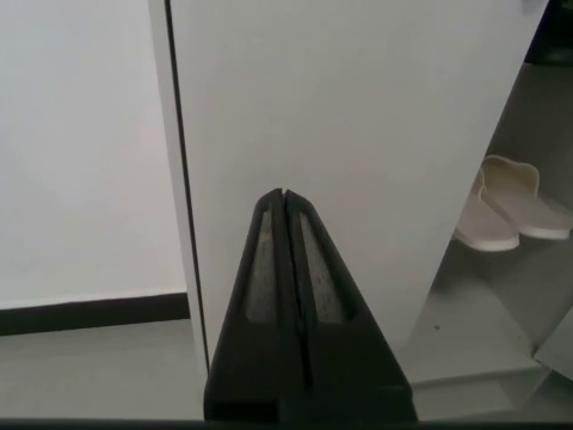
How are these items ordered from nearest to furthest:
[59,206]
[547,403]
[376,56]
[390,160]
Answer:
1. [376,56]
2. [390,160]
3. [59,206]
4. [547,403]

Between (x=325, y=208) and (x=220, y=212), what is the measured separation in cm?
8.0

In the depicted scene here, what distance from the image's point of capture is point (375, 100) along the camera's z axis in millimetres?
257

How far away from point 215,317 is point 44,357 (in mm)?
507

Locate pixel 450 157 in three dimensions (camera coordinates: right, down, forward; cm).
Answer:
(12.1, -4.3, 30.2)

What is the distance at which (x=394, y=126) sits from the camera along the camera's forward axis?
0.895ft

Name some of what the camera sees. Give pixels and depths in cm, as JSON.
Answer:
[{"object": "pale floor", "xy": [49, 370], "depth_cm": 63.9}]

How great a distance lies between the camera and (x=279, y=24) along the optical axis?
0.213 metres

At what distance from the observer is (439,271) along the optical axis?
700 millimetres

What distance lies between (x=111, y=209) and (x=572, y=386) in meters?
0.840

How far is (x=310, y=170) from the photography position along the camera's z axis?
27.6 centimetres

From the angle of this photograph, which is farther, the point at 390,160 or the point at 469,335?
the point at 469,335

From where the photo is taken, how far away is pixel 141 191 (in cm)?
57.2

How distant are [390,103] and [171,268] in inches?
20.40

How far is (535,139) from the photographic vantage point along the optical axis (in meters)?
0.571

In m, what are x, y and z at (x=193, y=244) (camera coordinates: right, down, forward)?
(-0.069, 0.022, 0.286)

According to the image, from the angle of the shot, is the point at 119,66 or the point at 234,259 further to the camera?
the point at 119,66

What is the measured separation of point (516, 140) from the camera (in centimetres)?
60.3
